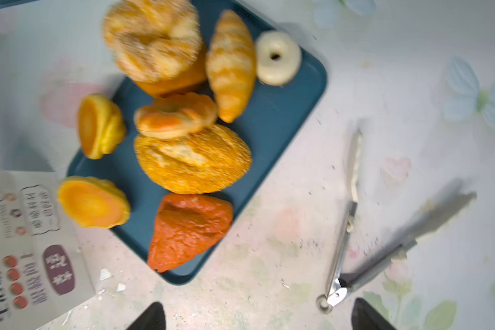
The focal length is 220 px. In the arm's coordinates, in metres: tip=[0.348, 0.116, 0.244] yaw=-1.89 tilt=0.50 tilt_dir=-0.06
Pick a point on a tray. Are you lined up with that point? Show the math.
Tray: at (278, 121)
Spot straight below the gripper: (275, 223)
Gap right in the image ~ 0.006 m
Gap up in the image ~ 0.143 m
Image right, in the arm's axes = (cos(yaw), sin(yaw)) = (cos(-1.89), sin(-1.89)) = (-0.314, -0.949)
Image up, in the arm's axes = (-sin(yaw), cos(yaw)) = (0.949, -0.314)
Move = gap right * image right + gap up * image up = 0.006 * (-0.314, -0.949) + 0.143 * (0.949, -0.314) = (0.134, -0.051) m
New position = tip + move = (0.348, 0.116) + (0.134, -0.051) = (0.482, 0.065) m
Length of the move = sqrt(0.134**2 + (-0.051)**2) = 0.143 m
Lined up (within 0.02 m)? 0.143 >= 0.02, so no
